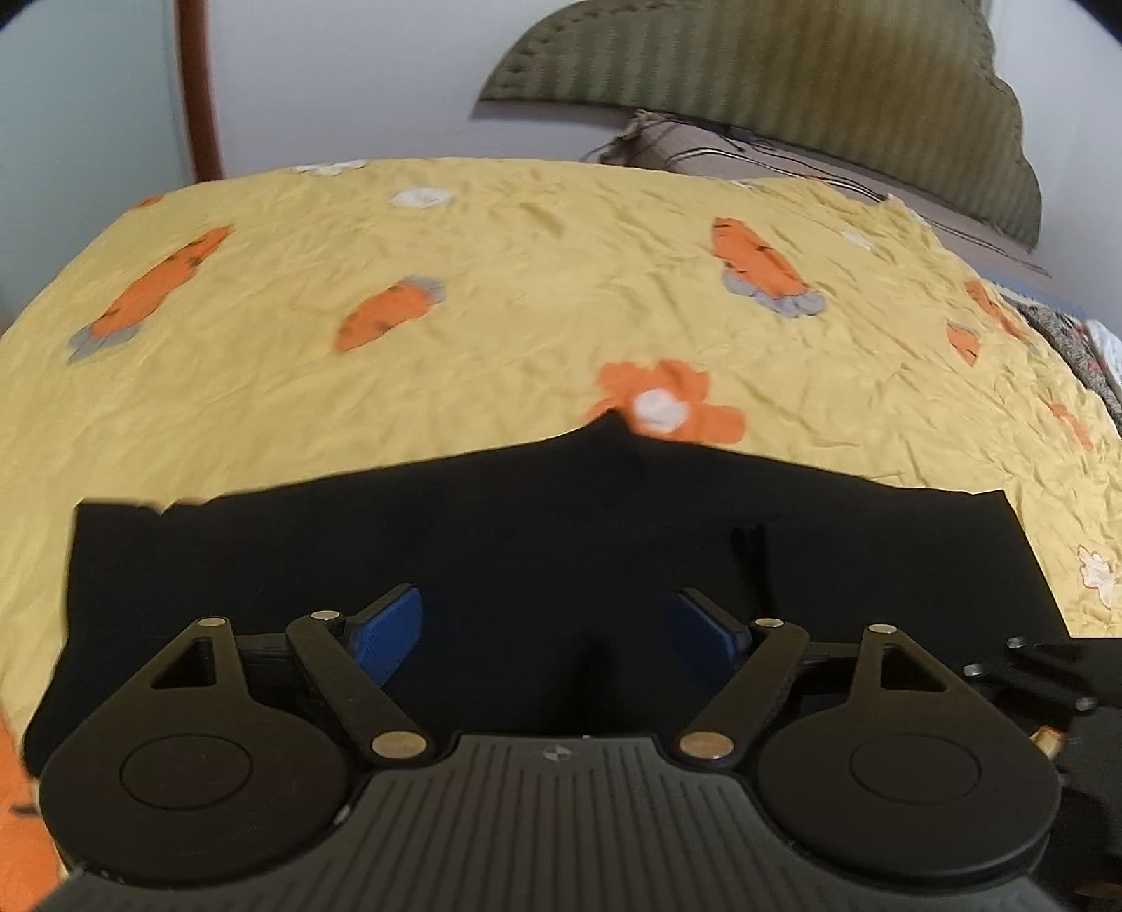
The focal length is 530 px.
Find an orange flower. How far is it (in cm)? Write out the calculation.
Pixel: (664, 403)
Edge pixels: (598, 382), (744, 418)
Apparent size = √((744 - 598)² + (418 - 382)²) = 150 px
Real size ≈ 9.2 cm
Distance from the camera = focal length · real size / apparent size = 530 · 9.2 / 150 = 32.5 cm
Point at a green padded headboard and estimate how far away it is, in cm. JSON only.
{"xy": [890, 87], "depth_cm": 94.9}
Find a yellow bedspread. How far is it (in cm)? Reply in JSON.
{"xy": [379, 311], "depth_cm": 34.1}
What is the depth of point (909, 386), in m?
0.361
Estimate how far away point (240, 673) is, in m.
0.068
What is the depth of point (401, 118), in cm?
105.2
